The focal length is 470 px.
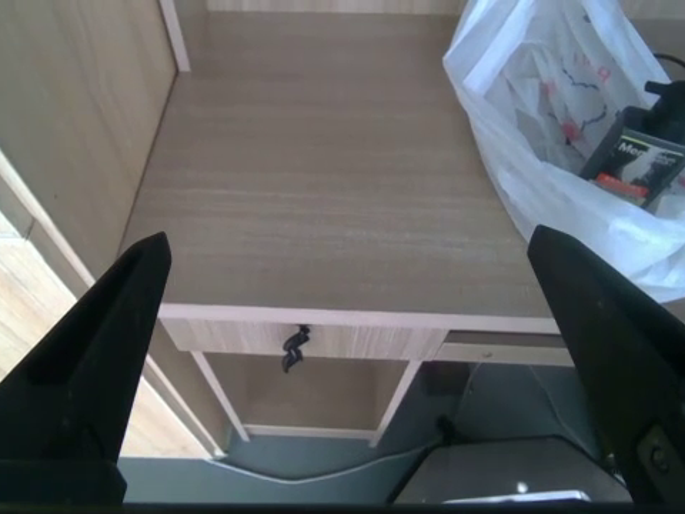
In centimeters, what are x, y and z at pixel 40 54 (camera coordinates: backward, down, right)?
(-28.1, -12.8, -19.1)

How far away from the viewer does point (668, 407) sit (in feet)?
0.27

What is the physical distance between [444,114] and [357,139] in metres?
0.11

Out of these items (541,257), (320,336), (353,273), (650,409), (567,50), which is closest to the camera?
(650,409)

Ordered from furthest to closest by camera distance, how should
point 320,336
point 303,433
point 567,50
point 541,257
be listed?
point 303,433 > point 567,50 > point 320,336 > point 541,257

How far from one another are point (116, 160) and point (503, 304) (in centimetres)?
35.6

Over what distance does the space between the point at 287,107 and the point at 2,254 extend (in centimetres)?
33.7

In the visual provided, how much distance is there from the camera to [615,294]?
10.0cm

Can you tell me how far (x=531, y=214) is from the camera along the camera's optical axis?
1.389 ft

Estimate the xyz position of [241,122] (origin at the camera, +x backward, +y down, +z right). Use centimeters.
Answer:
(-51.6, -15.0, -11.2)

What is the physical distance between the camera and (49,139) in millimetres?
293

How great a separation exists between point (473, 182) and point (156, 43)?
36.3 centimetres

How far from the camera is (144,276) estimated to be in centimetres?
10.9

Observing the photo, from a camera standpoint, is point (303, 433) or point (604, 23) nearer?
point (604, 23)

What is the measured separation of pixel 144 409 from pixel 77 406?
607 millimetres

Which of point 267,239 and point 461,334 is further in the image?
point 461,334

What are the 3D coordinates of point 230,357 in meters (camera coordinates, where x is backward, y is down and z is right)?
(-0.769, 0.169, -0.188)

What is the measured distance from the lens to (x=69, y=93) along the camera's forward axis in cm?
31.7

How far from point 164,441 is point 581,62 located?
797 millimetres

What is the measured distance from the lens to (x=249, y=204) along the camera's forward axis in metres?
0.45

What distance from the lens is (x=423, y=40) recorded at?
2.063 ft

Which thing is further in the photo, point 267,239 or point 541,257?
point 267,239

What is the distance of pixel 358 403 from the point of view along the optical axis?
924mm
